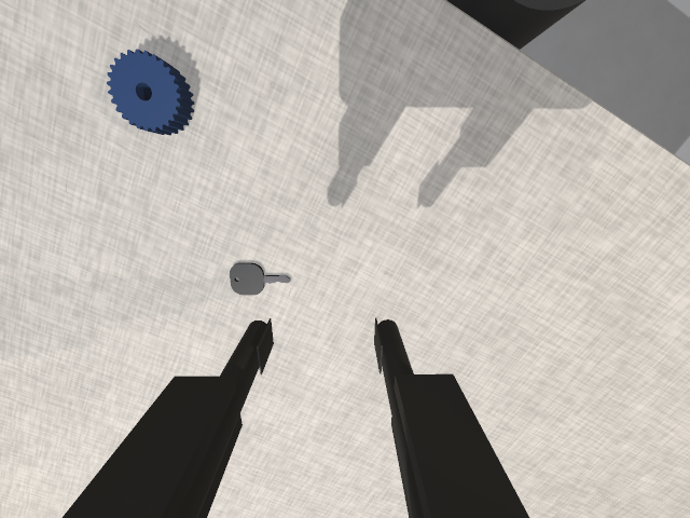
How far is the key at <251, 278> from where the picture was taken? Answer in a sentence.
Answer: It's about 21.4 cm away.
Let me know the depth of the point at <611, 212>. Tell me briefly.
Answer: Depth: 20.0 cm.
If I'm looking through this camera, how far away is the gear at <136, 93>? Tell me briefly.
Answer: Around 16.4 cm.
